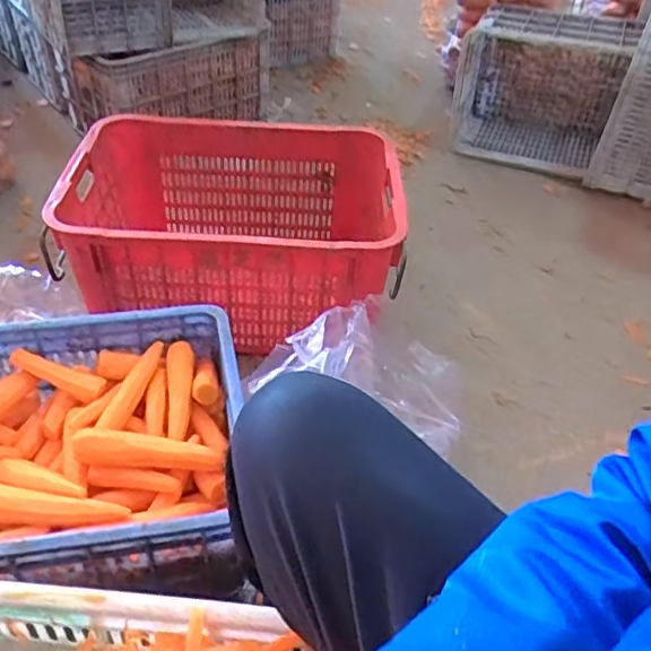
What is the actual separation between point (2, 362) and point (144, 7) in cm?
133.7

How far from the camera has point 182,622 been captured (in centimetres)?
57.9

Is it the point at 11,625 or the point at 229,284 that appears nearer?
the point at 11,625

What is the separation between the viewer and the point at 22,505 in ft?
2.523

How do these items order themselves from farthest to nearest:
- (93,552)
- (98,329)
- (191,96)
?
(191,96) → (98,329) → (93,552)

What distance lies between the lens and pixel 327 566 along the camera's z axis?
1.518 feet

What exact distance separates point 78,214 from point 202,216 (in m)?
0.380

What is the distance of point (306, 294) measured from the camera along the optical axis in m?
1.161

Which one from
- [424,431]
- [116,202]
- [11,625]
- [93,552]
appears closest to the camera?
[11,625]

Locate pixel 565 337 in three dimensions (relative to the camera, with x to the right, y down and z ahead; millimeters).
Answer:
(504, 25, 1351)

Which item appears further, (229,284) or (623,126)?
(623,126)

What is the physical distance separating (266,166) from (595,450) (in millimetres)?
940

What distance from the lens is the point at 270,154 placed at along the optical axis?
4.977 feet

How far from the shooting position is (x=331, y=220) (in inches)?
61.89

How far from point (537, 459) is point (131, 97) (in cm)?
145.9

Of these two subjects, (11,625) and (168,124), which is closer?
(11,625)

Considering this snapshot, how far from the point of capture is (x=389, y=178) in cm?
132.1

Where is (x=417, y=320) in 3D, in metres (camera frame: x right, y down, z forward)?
(0.195, -0.011, 1.365)

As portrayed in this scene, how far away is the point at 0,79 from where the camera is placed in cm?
232.7

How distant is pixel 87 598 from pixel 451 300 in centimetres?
103.9

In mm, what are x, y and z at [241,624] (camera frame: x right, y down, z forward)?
(-75, 268, 577)

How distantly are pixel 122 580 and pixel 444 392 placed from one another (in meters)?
0.634

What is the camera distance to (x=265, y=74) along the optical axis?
2280mm
